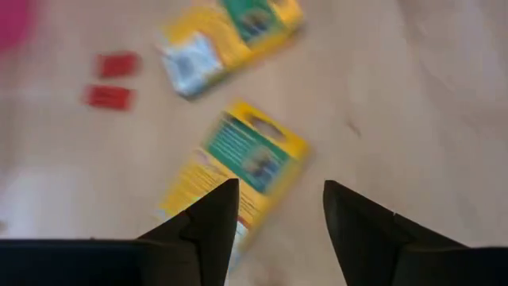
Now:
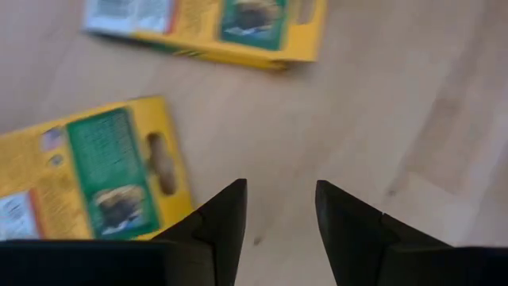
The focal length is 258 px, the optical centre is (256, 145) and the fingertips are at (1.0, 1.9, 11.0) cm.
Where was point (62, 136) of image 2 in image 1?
[209, 156]
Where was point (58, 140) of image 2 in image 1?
[209, 159]
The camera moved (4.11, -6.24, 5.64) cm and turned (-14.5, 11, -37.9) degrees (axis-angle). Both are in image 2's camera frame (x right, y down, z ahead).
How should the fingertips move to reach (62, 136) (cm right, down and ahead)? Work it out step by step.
Same point in image 1: (209, 156)
Lens distortion: small
Corrected for the turn = (209, 156) rotated by (14.5, -11, 37.9) degrees = (182, 42)
Shift in x = 182 - 62 = 120 px
Pixels from centre = 182 - 256 = -74 px
Depth = (focal length * move right - pixels from centre * move ahead) / shift = (258 * 4.11 - (-74) * 5.64) / 120 = (1060.38 - (-417.36)) / 120 = 1477.74 / 120 = 12.3 cm
Right of the camera ≈ -9.4 cm
Down from the camera ≈ -0.5 cm
From the fingertips = (right, down, depth) - fingertips = (-9.4, -0.5, 12.3) - (1.0, 1.9, 11.0) = (-10.4, -2.4, 1.3) cm
Would the fingertips close on that exact spot? no
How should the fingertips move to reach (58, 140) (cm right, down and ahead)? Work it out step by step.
Same point in image 1: (209, 159)
Lens distortion: small
Corrected for the turn = (209, 159) rotated by (14.5, -11, 37.9) degrees = (180, 45)
Shift in x = 180 - 58 = 122 px
Pixels from centre = 180 - 256 = -76 px
Depth = (focal length * move right - pixels from centre * move ahead) / shift = (258 * 4.11 - (-76) * 5.64) / 122 = (1060.38 - (-428.64)) / 122 = 1489.02 / 122 = 12.2 cm
Right of the camera ≈ -9.5 cm
Down from the camera ≈ -0.3 cm
From the fingertips = (right, down, depth) - fingertips = (-9.5, -0.3, 12.2) - (1.0, 1.9, 11.0) = (-10.5, -2.2, 1.2) cm
Would the fingertips close on that exact spot? no
